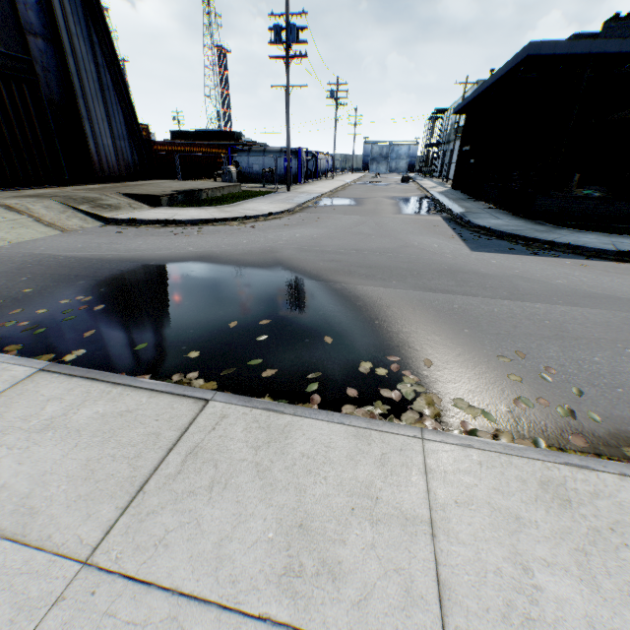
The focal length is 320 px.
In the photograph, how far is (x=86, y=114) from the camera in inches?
647

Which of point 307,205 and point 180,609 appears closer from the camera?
point 180,609

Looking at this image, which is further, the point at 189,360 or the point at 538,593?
the point at 189,360

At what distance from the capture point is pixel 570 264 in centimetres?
800

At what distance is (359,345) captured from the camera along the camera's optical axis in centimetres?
421

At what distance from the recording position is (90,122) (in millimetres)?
16688

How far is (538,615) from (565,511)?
0.73m

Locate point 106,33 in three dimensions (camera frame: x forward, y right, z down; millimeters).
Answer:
(16812, -11112, -15000)

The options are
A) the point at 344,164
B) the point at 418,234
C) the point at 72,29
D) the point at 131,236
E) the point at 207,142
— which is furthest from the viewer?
the point at 344,164

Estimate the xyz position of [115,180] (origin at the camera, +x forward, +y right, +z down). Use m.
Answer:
(18.62, -11.79, -7.94)

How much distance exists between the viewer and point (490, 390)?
3438 mm

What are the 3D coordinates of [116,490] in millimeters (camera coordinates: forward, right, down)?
(2090, -1316, 1166)

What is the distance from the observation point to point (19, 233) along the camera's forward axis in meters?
8.86

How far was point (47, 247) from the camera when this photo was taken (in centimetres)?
813

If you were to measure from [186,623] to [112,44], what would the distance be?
80.9ft

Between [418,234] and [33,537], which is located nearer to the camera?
[33,537]

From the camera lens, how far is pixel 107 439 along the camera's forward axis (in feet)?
8.08

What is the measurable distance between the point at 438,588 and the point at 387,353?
257 cm

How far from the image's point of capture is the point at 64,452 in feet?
7.70

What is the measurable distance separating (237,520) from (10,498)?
149cm

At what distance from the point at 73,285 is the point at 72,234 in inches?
196

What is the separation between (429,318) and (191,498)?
4.10m

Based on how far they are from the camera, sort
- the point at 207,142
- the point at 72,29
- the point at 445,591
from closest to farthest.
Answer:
the point at 445,591, the point at 72,29, the point at 207,142
